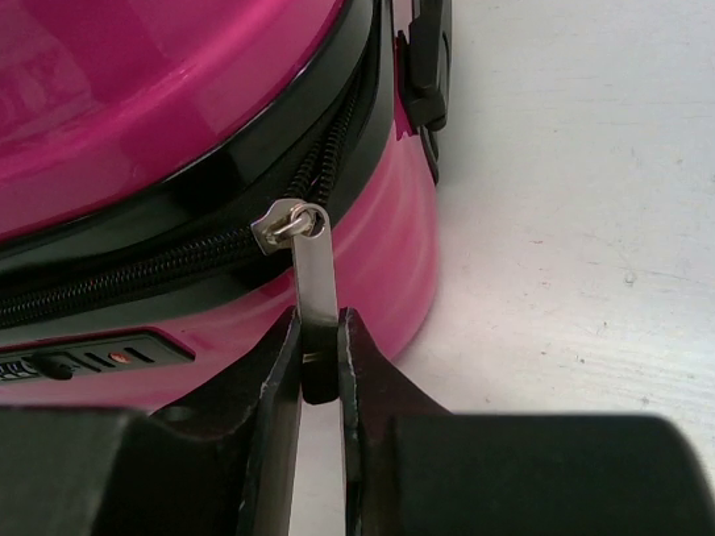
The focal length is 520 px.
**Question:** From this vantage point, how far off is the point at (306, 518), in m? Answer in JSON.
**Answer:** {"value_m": 0.193}

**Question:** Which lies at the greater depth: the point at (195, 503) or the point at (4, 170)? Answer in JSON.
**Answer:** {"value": "point at (4, 170)"}

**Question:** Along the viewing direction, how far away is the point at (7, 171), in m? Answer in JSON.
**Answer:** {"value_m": 0.110}

